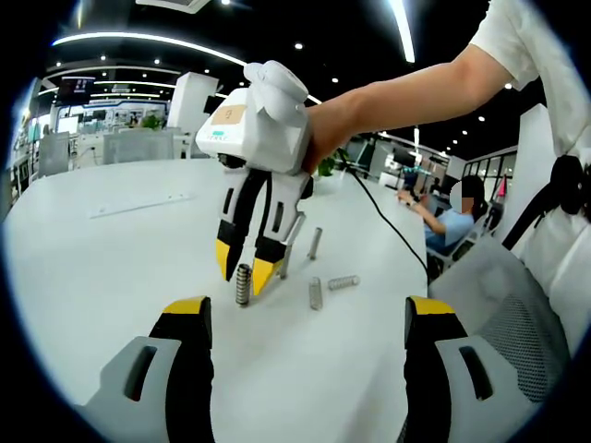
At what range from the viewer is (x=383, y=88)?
0.532 ft

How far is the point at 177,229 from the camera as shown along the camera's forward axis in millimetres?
314

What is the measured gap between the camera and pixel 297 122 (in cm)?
12.6

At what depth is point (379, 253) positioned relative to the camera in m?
0.423

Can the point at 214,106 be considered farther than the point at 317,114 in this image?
Yes

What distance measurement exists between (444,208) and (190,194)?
286.2 cm

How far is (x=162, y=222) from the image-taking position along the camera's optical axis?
31.4 centimetres

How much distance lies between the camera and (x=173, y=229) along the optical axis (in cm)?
30.7

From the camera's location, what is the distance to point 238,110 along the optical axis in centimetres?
10.2

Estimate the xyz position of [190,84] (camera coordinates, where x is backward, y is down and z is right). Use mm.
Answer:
(-3965, -3772, -3238)

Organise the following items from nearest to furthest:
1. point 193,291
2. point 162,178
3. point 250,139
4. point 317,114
point 250,139
point 317,114
point 193,291
point 162,178

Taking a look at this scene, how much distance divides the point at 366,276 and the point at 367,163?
6.256ft

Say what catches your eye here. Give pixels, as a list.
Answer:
- table [112,249]

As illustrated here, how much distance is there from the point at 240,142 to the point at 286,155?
3.7 centimetres

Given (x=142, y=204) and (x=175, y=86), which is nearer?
(x=142, y=204)

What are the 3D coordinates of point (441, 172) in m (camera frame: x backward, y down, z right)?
(-4.430, -1.239, 3.894)

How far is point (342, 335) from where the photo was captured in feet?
0.646

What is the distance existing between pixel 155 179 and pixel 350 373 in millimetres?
727
